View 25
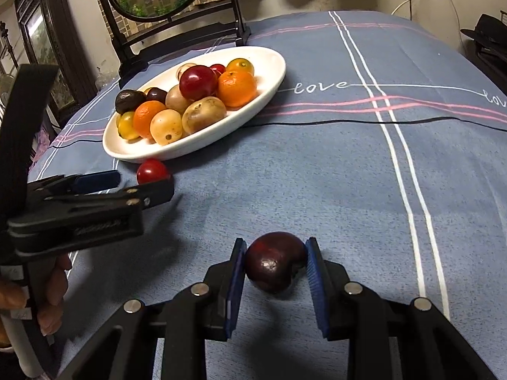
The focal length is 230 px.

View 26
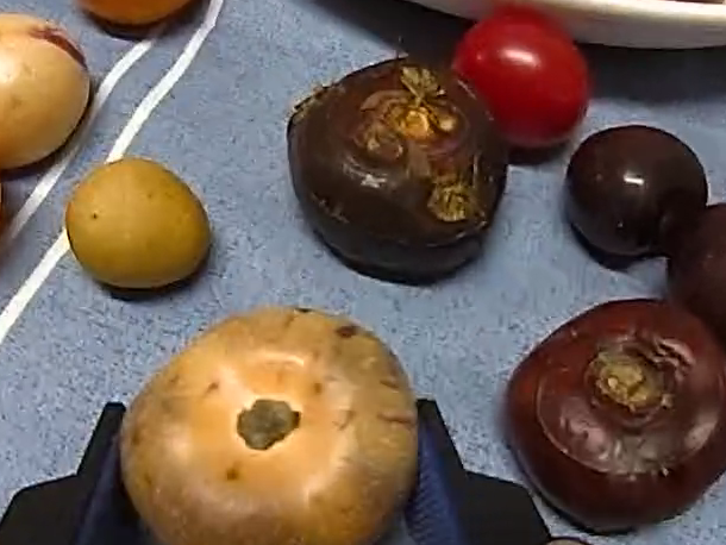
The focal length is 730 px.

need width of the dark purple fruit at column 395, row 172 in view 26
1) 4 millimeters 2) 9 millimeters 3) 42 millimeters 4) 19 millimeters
3

